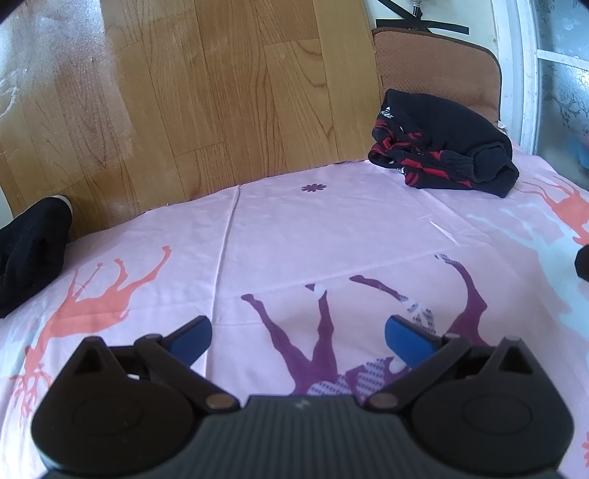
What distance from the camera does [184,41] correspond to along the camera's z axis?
0.33 meters

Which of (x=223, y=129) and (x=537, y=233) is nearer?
(x=537, y=233)

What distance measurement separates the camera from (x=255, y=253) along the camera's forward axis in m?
0.27

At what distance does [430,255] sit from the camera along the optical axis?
22.1 centimetres

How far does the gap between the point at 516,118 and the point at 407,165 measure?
474 mm

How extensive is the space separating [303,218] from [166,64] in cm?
33.3

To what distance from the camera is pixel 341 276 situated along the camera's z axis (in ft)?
0.72

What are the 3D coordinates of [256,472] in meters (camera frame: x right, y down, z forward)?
(-0.007, 0.040, 0.035)

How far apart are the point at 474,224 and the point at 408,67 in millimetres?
337

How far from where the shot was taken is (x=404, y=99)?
314 millimetres

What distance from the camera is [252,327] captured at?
0.19m

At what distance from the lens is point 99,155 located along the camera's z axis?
38.6 centimetres

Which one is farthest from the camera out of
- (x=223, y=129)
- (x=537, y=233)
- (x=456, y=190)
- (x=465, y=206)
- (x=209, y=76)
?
(x=223, y=129)

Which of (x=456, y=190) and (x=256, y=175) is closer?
(x=456, y=190)

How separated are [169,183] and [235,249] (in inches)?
9.85

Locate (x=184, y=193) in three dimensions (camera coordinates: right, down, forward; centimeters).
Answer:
(-19.4, -8.3, 45.6)

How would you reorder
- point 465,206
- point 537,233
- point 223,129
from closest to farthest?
point 537,233, point 465,206, point 223,129

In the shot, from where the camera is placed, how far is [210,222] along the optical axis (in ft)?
1.15

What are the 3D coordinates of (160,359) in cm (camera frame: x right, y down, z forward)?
(-4.1, 3.6, 7.2)

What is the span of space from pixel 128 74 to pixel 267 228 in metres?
0.35

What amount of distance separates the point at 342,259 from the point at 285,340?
9.4 centimetres

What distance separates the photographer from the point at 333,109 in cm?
42.6
